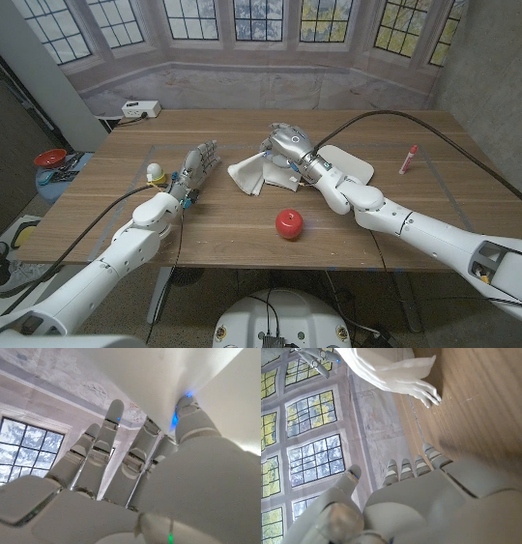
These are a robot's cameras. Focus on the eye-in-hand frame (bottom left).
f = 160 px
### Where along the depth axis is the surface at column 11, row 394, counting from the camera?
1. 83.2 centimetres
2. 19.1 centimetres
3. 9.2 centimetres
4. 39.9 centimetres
4

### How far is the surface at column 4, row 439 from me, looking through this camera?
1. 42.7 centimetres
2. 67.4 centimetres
1

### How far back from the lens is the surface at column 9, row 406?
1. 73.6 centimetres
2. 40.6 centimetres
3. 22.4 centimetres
2

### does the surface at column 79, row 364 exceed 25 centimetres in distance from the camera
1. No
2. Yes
2

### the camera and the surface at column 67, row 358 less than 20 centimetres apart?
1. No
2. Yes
1

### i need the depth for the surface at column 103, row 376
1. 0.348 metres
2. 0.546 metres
2

